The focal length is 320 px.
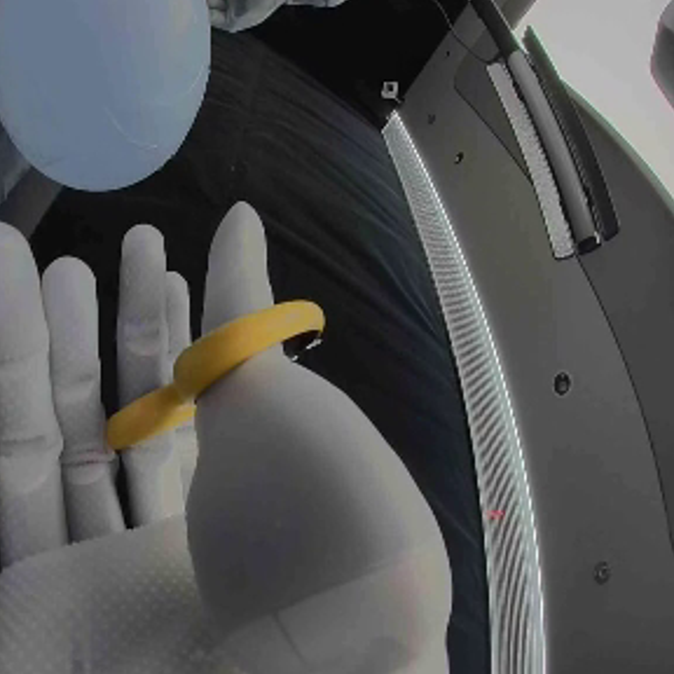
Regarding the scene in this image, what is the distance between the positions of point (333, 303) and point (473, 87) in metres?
1.930

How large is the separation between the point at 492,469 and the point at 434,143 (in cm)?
190.3

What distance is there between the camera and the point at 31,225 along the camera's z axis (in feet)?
0.855

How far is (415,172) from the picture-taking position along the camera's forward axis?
239.7 cm

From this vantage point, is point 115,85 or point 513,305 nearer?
point 115,85

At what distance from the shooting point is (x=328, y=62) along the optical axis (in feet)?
8.149

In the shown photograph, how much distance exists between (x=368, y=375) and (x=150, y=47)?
1.118m

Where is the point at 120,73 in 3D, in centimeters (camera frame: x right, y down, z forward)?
(-11.6, -13.0, 13.2)

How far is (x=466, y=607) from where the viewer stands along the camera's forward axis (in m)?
1.049

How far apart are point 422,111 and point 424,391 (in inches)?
82.48

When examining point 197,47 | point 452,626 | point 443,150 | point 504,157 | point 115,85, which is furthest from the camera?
point 443,150

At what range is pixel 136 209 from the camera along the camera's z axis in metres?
0.781

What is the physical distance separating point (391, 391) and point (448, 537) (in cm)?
51.5

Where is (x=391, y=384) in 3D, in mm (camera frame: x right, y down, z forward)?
(223, 151, 1282)

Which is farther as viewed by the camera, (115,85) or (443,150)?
(443,150)

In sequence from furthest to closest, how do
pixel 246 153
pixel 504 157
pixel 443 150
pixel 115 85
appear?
pixel 443 150, pixel 504 157, pixel 246 153, pixel 115 85

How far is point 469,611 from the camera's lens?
41.15 inches

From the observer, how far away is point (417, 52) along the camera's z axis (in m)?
2.533

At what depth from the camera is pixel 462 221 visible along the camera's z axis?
76.94 inches

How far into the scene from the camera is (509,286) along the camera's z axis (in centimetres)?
159.8

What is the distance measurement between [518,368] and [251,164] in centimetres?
143.2

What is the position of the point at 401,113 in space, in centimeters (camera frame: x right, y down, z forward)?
(69.1, -166.2, 277.4)

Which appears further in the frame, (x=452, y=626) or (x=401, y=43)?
(x=401, y=43)
